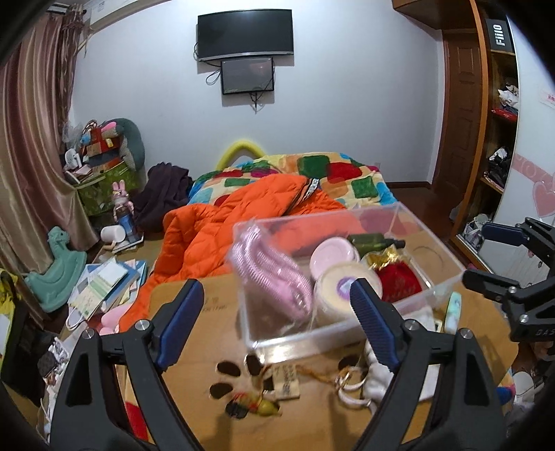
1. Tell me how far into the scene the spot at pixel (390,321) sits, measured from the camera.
Approx. 2.8 in
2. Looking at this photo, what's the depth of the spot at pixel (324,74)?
Approx. 55.6 in
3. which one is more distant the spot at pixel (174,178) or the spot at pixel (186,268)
The spot at pixel (174,178)
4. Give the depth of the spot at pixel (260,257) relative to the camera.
Approx. 8.2 in
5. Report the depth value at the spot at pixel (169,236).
Approx. 16.6 in
